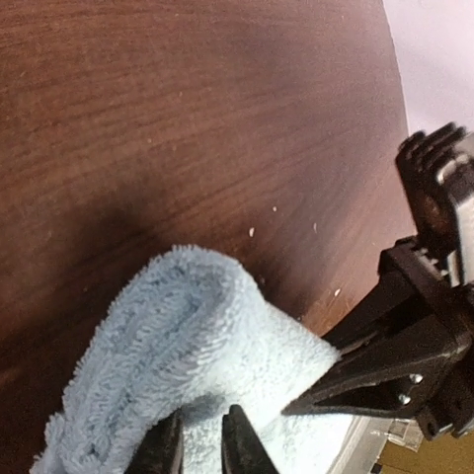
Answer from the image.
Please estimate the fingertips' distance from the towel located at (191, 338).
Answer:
Looks like 3.3 centimetres.
